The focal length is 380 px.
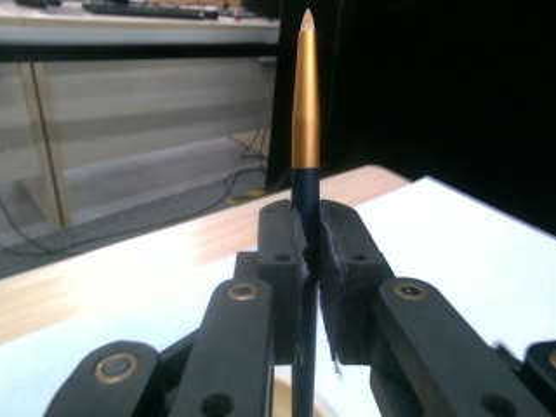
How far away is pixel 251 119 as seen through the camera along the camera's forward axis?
1856 mm

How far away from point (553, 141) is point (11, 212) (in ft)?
5.36

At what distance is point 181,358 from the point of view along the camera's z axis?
0.06 meters

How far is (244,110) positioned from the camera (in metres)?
1.80

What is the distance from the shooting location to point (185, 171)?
1875 mm

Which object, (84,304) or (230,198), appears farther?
(230,198)

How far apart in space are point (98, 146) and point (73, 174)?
0.714 ft

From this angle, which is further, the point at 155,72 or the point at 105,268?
the point at 155,72

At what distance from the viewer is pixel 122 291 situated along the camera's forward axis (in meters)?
0.35

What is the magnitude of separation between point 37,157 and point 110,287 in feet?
3.67

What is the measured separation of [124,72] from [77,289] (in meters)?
1.19

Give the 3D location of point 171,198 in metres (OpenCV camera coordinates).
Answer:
(-0.499, -0.045, 1.745)

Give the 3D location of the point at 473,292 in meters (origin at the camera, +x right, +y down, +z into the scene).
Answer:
(0.201, 0.087, 0.390)

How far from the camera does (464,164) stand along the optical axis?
108.3 cm

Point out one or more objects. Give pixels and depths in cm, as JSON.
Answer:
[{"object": "gold ferrule", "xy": [304, 131], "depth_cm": 8.8}]

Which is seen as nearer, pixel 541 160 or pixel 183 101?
pixel 541 160

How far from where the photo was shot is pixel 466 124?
1.05m

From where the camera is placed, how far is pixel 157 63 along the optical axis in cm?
139.2
